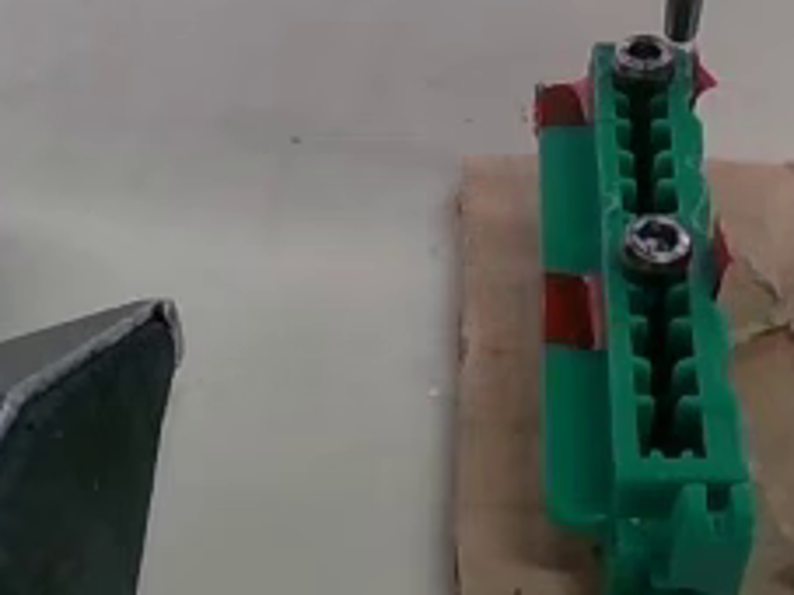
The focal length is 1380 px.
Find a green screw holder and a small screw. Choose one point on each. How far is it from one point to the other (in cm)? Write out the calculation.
Green screw holder: at (645, 414), depth: about 9.0 cm
Small screw: at (659, 246), depth: about 9.0 cm
Difference across the image: about 1.1 cm
Depth difference = 9.0 - 9.0 = 0.0 cm
Distance = sqrt(difference across the image^2 + depth difference^2) = sqrt(1.1^2 + 0.0^2) = 1.1 cm
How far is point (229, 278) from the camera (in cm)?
11.3
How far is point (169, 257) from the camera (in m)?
0.115
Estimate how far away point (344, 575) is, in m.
0.094
